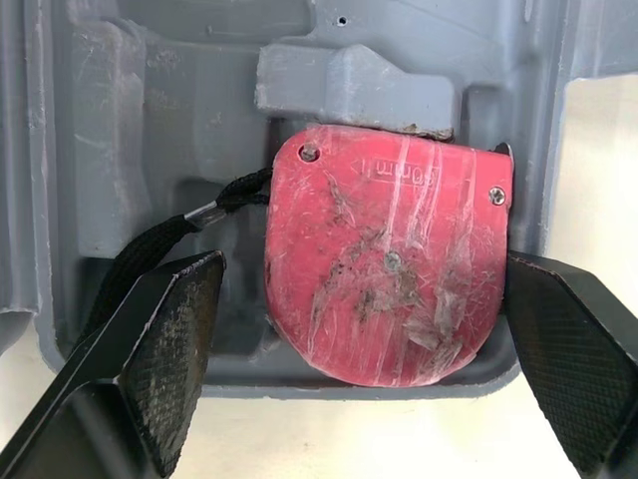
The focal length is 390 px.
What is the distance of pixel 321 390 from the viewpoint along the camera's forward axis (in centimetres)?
9.5

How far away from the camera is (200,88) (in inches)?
3.62

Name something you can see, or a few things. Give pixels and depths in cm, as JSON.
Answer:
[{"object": "red tape measure", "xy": [389, 269], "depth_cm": 8.5}]

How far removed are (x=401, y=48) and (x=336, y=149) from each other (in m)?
0.033

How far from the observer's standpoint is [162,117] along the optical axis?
0.299ft

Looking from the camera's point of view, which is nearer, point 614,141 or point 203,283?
point 203,283

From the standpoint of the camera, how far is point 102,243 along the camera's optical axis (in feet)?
0.274

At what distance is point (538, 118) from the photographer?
92 millimetres

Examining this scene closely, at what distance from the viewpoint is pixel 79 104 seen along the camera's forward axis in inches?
3.08

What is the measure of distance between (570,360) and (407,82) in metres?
0.066

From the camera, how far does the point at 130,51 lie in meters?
0.084

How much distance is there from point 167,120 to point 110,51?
1.8 centimetres

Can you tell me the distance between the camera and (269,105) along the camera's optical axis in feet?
0.291

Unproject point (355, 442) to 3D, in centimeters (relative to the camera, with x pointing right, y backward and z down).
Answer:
(1.1, -11.4, 6.0)

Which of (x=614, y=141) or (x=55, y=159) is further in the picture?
(x=614, y=141)

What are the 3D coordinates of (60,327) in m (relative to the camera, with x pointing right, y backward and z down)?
(-0.057, -0.086, 0.020)

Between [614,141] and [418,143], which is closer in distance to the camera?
[418,143]

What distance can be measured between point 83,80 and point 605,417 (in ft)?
0.367
